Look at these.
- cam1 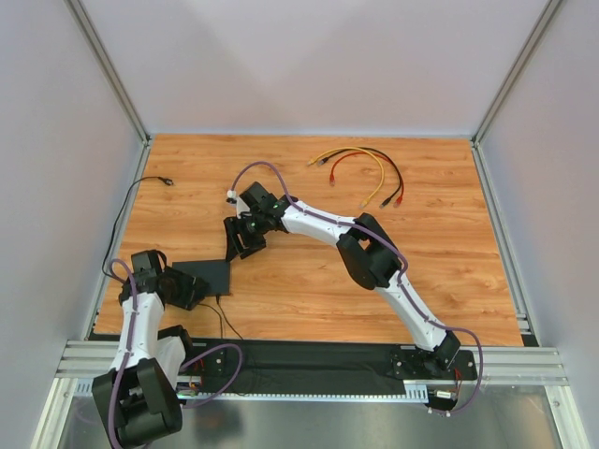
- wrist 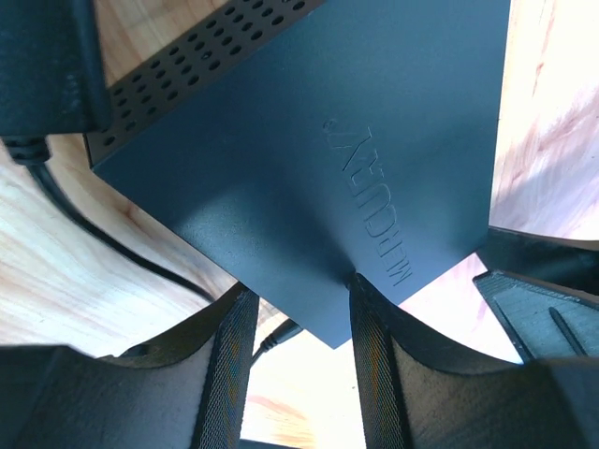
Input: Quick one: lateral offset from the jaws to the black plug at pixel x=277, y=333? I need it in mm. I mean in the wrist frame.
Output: 12 millimeters to the left
